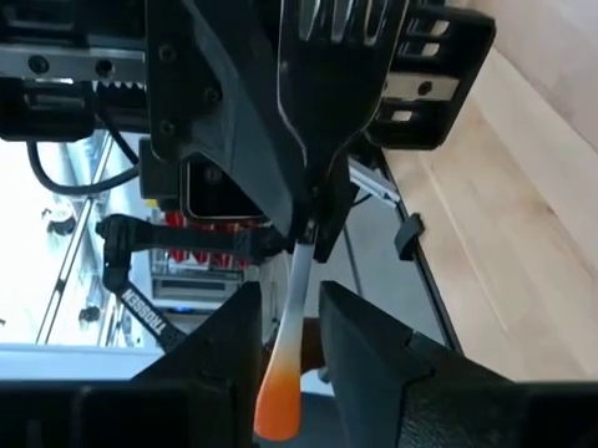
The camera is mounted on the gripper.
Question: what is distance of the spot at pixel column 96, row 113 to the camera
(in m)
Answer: 0.153

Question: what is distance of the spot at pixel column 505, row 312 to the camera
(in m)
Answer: 0.339

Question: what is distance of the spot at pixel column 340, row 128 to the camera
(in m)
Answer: 0.091

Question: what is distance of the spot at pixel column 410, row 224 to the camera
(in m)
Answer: 0.477

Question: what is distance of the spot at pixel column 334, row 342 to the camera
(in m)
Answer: 0.095

